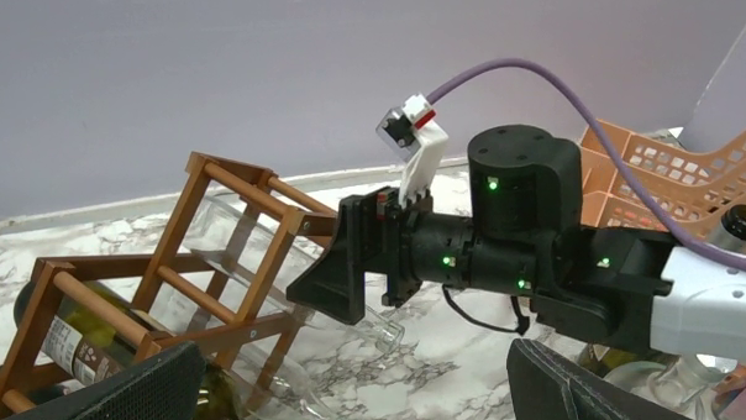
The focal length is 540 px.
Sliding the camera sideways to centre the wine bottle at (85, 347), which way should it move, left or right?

Left

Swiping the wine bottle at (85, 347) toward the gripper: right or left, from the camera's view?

Right

